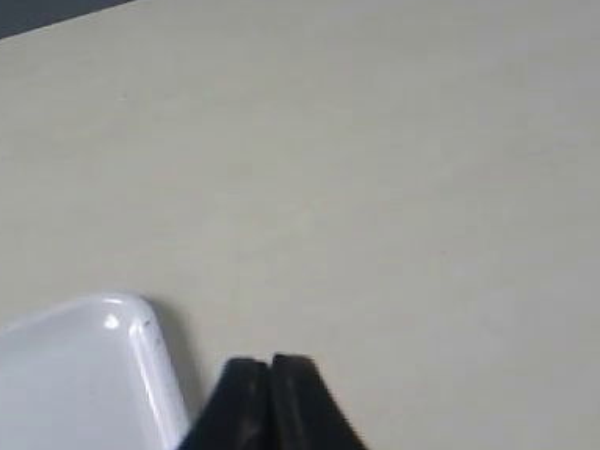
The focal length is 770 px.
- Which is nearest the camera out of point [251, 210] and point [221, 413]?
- Point [221, 413]
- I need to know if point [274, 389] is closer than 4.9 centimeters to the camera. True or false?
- False
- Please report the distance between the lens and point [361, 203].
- 40.0 centimeters
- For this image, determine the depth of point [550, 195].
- 38.2 centimeters
